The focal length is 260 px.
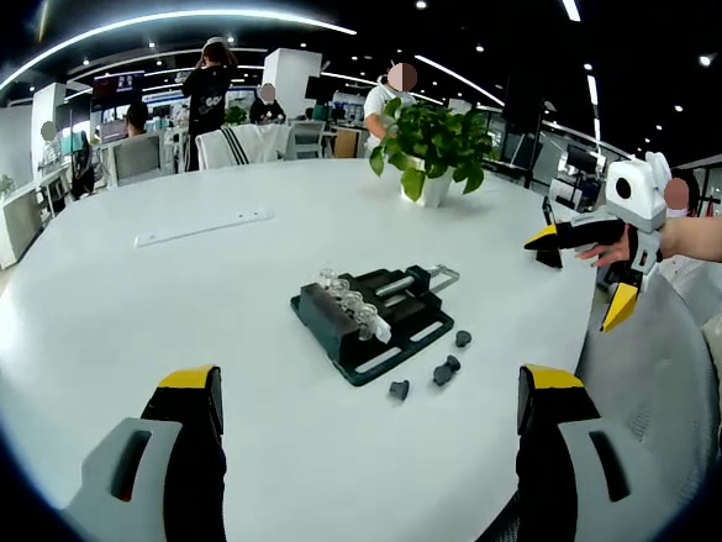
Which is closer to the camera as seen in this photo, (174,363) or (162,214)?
(174,363)

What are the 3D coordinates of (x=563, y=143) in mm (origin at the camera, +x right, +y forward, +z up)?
(4587, 4081, 2820)

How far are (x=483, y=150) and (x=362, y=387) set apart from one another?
2.292 ft

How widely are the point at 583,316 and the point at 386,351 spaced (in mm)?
386

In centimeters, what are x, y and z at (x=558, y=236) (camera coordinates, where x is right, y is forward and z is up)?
(24.0, 25.1, 3.9)

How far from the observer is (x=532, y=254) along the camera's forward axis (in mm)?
551

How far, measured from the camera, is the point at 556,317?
34.2cm

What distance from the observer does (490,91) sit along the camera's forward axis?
4.256 metres

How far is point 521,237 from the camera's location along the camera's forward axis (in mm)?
649

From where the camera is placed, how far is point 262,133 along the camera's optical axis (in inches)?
40.92

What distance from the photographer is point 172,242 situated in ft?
1.330

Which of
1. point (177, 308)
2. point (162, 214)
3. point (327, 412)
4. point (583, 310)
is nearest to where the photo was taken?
point (327, 412)

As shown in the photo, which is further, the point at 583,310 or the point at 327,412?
the point at 583,310

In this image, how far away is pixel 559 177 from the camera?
4.041 meters

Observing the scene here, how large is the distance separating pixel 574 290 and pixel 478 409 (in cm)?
41.2

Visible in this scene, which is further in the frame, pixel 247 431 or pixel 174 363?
pixel 174 363

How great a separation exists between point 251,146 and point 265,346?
107.9cm

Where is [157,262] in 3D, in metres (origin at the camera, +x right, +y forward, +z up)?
(-0.346, 0.346, 0.010)

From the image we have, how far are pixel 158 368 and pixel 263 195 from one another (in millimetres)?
565

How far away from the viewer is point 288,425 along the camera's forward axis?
18.5cm

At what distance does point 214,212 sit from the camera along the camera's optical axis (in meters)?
0.529

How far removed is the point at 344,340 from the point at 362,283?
101mm

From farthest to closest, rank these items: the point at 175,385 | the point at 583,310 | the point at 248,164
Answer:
the point at 248,164, the point at 583,310, the point at 175,385
